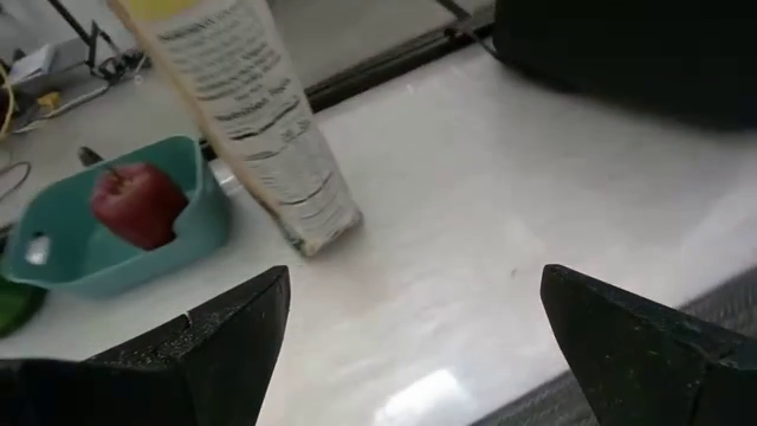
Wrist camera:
Question: Would nudging the camera rightward bring the red apple closer to the middle of the view?
Answer: No

Question: If the gripper must avoid moving toward the red apple, should it shift right or left in the camera image?
Answer: Right

Question: If this photo were rotated 180 degrees, would the teal container located at x=116, y=268 end up right of centre?
Answer: Yes

